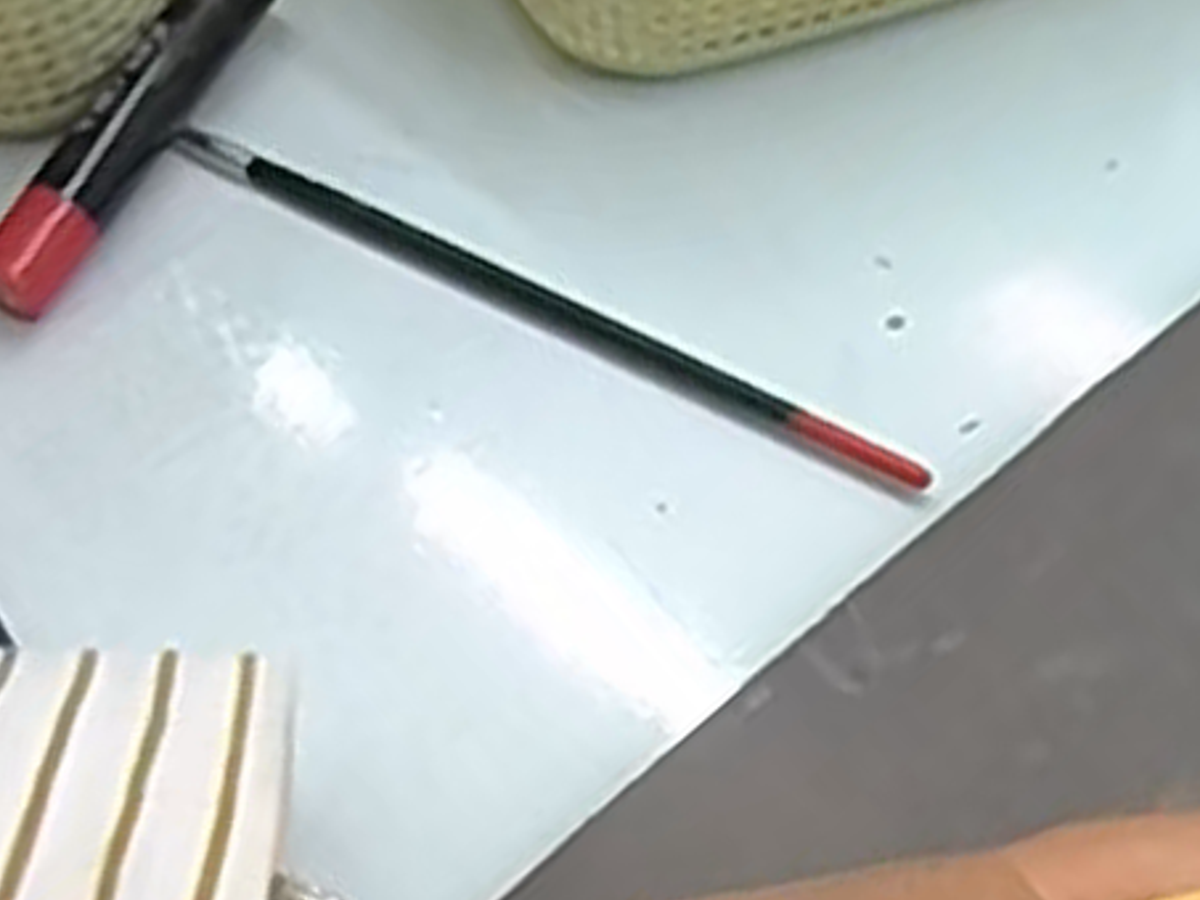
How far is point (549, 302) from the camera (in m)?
0.346
